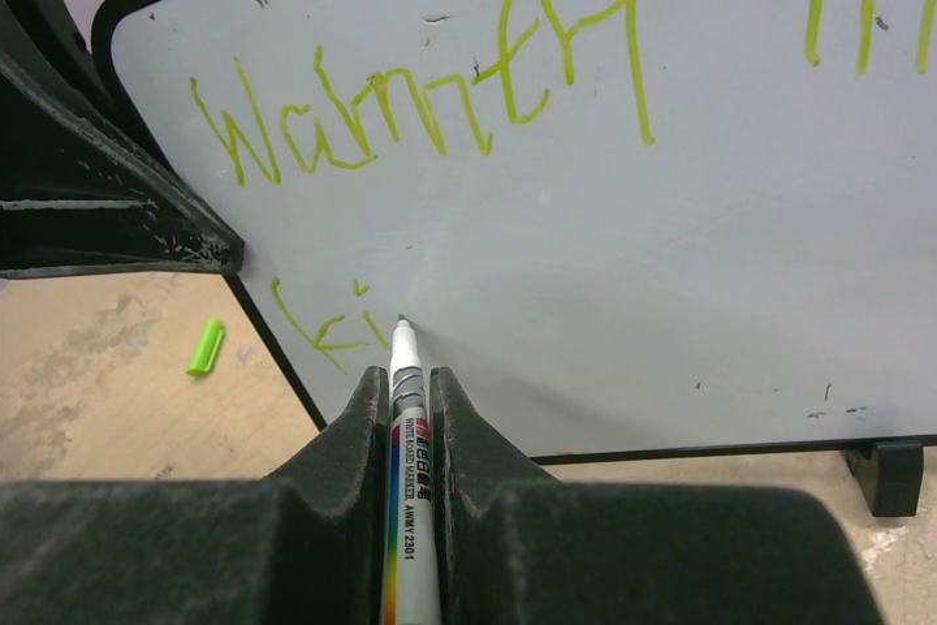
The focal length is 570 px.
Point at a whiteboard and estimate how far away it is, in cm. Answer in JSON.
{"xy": [647, 215], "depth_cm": 16.1}
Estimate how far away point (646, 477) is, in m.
0.240
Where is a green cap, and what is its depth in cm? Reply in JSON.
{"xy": [202, 363], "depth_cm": 37.5}
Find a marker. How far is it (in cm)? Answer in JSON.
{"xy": [413, 599], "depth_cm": 8.1}
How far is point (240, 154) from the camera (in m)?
0.176
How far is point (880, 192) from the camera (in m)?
0.144
